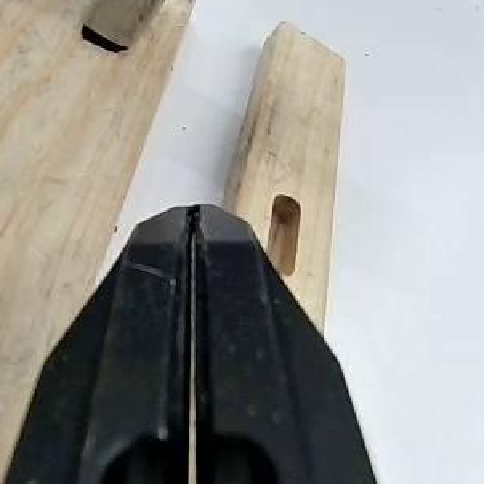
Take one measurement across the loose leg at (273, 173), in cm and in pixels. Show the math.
True span ≈ 3.8 cm
Edge pixels: (230, 169), (335, 179)
Span in pixels = √((335 - 230)² + (179 - 169)²) = 105 px
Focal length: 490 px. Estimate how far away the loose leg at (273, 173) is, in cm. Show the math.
Depth = focal length × true span / span in pixels = 490 × 3.8 / 105 = 17.7 cm
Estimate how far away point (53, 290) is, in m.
0.117
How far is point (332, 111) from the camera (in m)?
0.194
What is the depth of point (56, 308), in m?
0.115
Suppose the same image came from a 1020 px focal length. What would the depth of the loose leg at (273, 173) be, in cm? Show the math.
Depth = focal length × true span / span in pixels = 1020 × 3.8 / 105 = 36.9 cm
